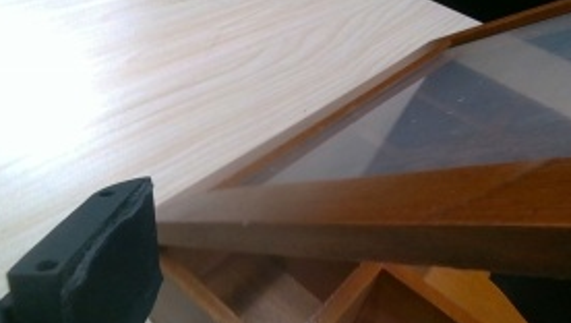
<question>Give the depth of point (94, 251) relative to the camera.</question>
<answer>Approximately 2.7 inches.</answer>
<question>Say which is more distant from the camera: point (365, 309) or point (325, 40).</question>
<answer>Point (325, 40).</answer>
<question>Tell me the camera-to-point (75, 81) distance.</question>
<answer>Approximately 12.4 inches.</answer>
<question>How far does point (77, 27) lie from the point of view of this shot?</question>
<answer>Approximately 14.6 inches.</answer>
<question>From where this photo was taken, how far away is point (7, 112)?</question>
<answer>Approximately 11.0 inches.</answer>
